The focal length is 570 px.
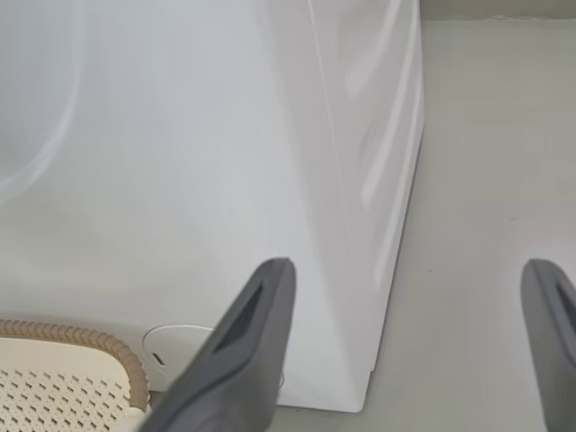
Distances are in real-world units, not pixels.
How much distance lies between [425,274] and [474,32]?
56.8 centimetres

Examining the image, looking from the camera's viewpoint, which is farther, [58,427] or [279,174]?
[58,427]

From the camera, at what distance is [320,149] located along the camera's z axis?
0.31 metres

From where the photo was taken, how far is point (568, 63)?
2.747ft

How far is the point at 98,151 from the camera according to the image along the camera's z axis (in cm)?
32.1

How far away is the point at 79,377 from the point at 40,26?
0.27m

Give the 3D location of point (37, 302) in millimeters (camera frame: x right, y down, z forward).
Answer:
(-180, 63, 449)

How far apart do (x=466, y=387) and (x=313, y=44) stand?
1.106ft

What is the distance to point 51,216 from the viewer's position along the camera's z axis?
37.2cm

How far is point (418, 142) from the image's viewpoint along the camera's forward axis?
2.407ft

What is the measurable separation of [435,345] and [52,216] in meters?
0.34

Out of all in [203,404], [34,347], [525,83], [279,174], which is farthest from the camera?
[525,83]

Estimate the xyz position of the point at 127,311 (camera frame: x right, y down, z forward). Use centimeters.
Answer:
(-11.3, 6.8, 42.9)

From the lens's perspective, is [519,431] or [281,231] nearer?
[281,231]

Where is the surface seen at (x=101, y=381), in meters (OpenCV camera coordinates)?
(-0.137, 0.124, 0.451)

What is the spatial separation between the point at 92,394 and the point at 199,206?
221 mm

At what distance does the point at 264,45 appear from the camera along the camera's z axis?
0.25 m

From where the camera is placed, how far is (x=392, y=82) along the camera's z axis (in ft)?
1.68

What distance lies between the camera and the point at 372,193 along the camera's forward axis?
45.0 centimetres

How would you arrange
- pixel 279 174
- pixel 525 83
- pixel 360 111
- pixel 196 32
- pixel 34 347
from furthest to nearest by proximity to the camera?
pixel 525 83 → pixel 34 347 → pixel 360 111 → pixel 279 174 → pixel 196 32

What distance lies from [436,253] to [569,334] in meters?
0.54

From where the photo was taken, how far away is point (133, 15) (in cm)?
25.7

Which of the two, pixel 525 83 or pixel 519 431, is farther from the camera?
pixel 525 83
